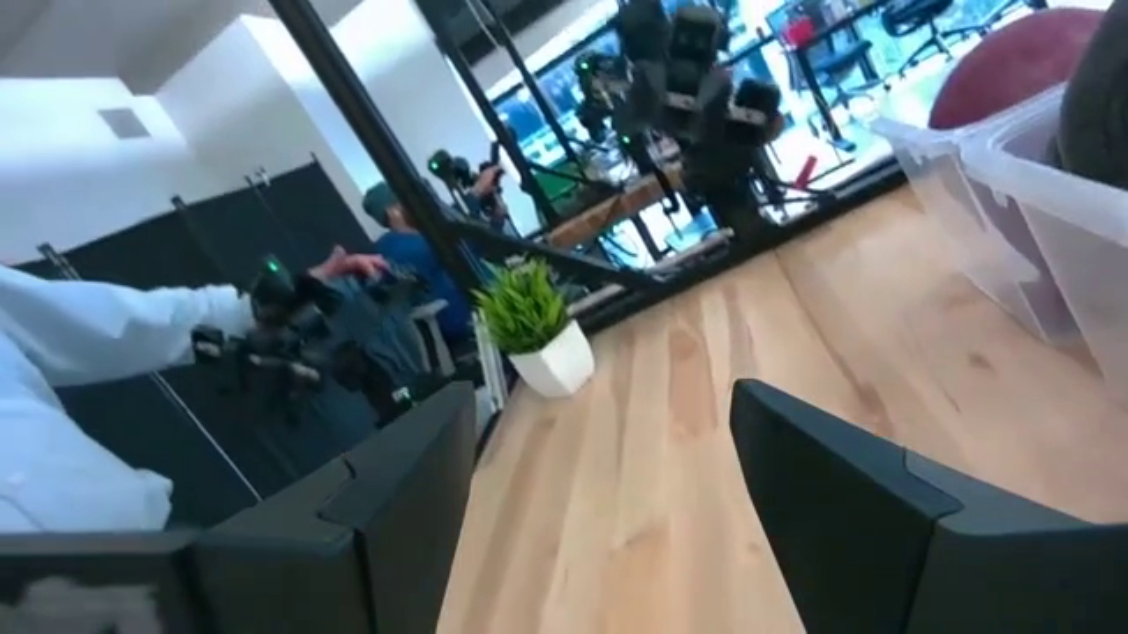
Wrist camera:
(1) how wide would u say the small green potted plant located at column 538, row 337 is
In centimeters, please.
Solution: 8.4 centimeters
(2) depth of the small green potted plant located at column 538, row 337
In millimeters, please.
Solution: 632 millimeters
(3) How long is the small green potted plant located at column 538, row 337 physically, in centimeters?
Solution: 16.1 centimeters
